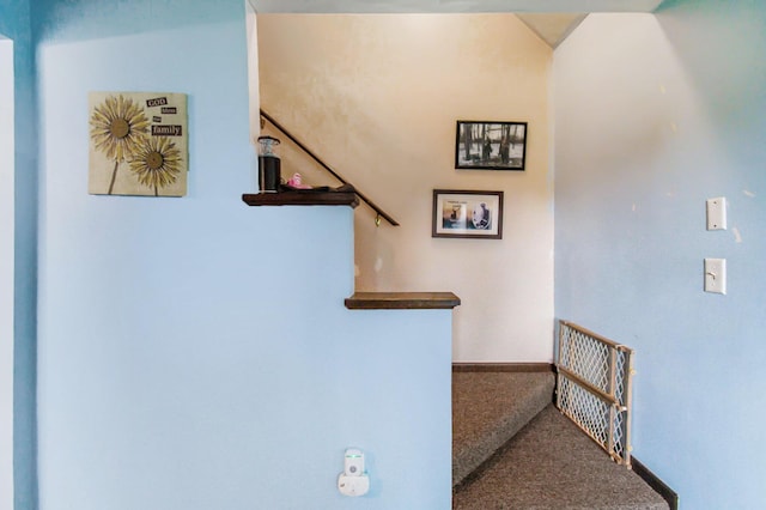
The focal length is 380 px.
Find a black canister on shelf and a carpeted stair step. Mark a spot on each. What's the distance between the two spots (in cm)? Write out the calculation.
Black canister on shelf: at (268, 165), depth ~ 136.1 cm
Carpeted stair step: at (492, 412), depth ~ 188.2 cm
Offset in the image plane ~ 145.8 cm
Depth offset = 188.2 - 136.1 = 52.1 cm
Distance = sqrt(offset in the image plane**2 + depth offset**2) = sqrt(145.8**2 + 52.1**2) = 154.8 cm
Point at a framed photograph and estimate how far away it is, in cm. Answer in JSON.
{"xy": [467, 214], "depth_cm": 238.2}
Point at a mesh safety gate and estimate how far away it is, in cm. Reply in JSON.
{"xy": [596, 387], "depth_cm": 190.9}
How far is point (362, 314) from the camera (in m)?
1.36
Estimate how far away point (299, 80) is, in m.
2.33
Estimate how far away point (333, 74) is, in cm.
233.1
